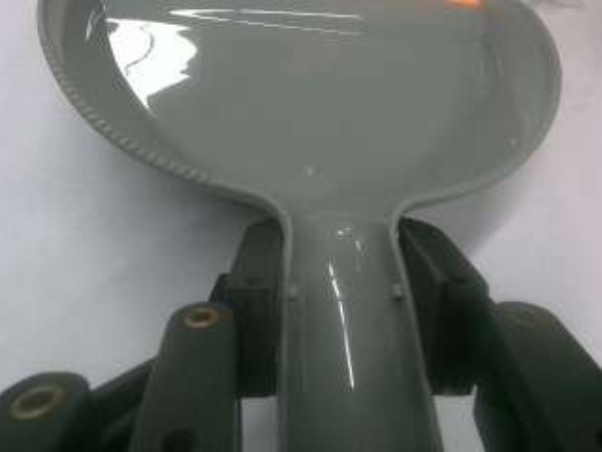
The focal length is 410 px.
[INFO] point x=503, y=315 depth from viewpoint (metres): 0.069
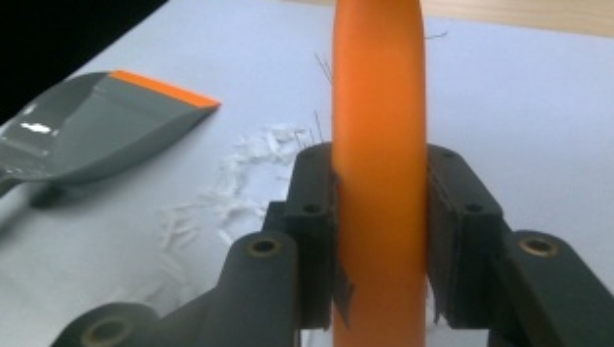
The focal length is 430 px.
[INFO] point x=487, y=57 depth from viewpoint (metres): 0.310
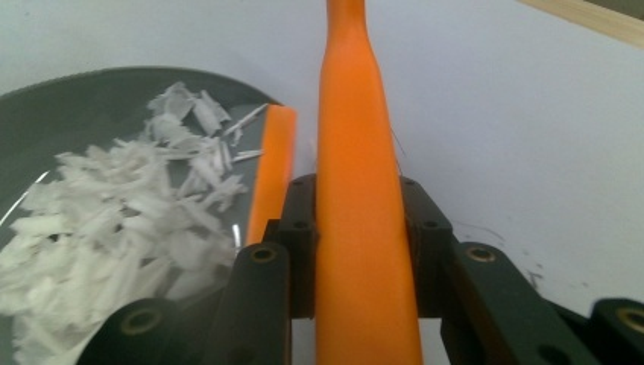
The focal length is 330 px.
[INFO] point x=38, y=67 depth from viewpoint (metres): 0.225
